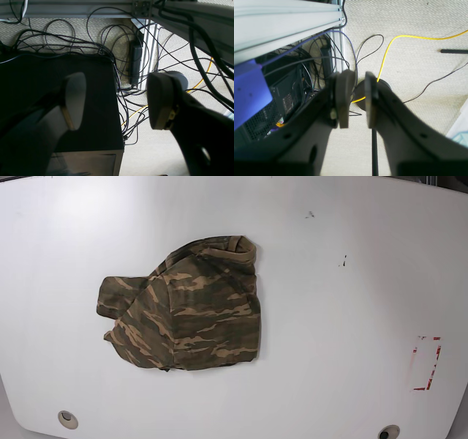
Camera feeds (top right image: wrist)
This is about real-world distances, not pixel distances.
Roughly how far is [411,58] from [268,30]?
1.943 feet

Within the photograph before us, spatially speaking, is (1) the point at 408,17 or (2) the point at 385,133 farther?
(1) the point at 408,17

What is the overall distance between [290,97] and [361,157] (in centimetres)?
76.9

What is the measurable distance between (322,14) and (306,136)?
0.326 m

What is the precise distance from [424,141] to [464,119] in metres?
0.917

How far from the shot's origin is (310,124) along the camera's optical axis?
0.217ft

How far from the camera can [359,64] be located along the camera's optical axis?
2.155ft

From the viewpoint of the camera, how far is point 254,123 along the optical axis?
1.333 feet

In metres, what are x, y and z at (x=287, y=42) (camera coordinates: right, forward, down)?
(-0.093, 0.199, -0.066)

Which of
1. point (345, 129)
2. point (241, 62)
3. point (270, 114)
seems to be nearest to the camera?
point (241, 62)

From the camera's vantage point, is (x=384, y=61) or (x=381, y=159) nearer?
(x=384, y=61)

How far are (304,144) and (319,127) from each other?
0.60 inches

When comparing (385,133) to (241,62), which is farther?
(241,62)

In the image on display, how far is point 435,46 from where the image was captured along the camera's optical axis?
56.9 cm

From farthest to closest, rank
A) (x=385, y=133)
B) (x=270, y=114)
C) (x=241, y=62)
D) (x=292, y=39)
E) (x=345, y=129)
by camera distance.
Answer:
(x=345, y=129) > (x=270, y=114) > (x=292, y=39) > (x=241, y=62) > (x=385, y=133)

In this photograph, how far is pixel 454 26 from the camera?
0.521 metres

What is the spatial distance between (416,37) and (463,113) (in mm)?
470

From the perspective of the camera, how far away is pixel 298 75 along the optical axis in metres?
0.624

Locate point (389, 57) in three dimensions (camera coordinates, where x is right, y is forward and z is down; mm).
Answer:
(183, 621, -145)

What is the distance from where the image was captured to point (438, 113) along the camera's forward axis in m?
0.745

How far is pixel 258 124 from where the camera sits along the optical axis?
16.56 inches

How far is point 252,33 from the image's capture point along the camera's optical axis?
0.141 meters

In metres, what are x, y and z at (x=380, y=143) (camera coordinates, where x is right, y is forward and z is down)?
(0.208, 0.942, 0.395)
